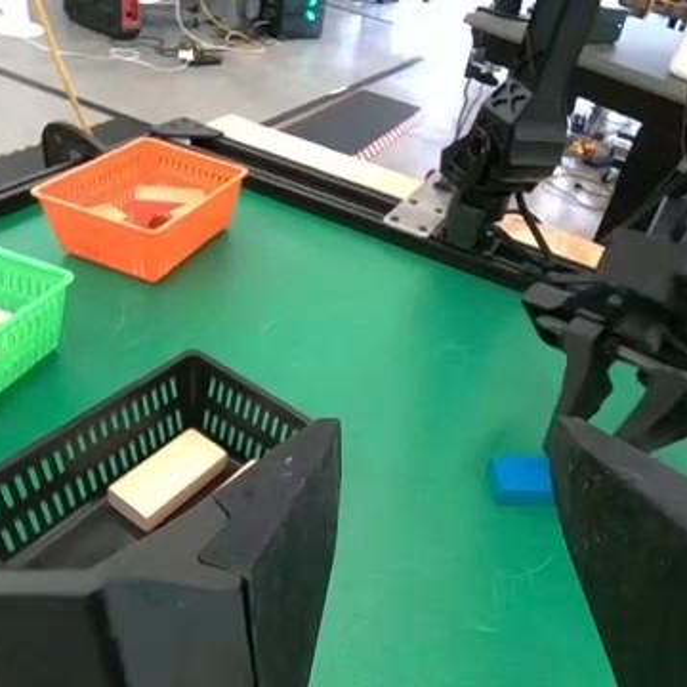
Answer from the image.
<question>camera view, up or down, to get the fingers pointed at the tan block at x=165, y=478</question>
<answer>down</answer>
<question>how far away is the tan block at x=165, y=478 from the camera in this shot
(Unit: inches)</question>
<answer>approx. 13.2 in</answer>
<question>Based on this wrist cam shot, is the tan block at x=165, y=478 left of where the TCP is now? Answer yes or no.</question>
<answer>yes</answer>
